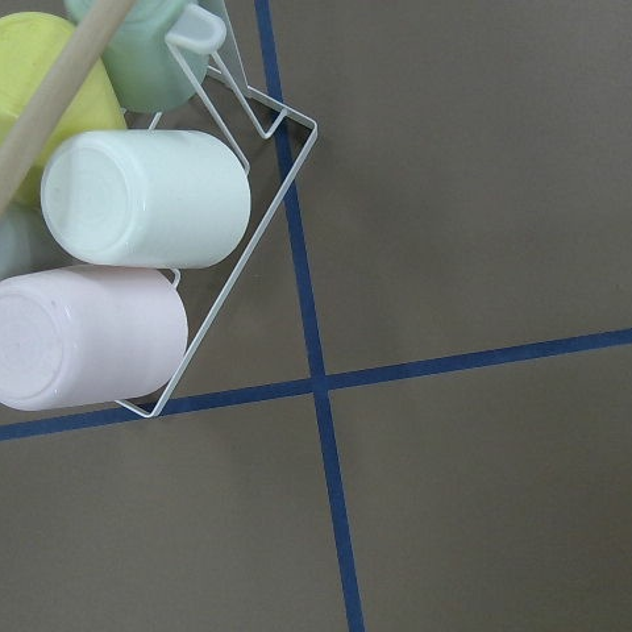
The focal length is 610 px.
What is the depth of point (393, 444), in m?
0.400
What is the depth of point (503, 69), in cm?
42.5
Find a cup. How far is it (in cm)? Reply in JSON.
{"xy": [140, 198], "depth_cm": 26.0}
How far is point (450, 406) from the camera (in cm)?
40.1
